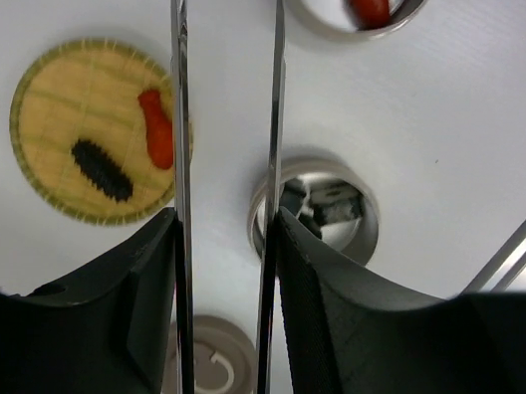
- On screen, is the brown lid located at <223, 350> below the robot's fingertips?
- Yes.
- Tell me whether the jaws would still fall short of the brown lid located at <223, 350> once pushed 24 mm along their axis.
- yes
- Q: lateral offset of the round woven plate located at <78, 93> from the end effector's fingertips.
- For the round woven plate located at <78, 93>: 139 mm left.
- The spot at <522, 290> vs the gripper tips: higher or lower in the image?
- In the image, the spot at <522, 290> appears lower than the gripper tips.
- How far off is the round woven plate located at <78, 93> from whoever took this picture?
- Depth: 368 mm.
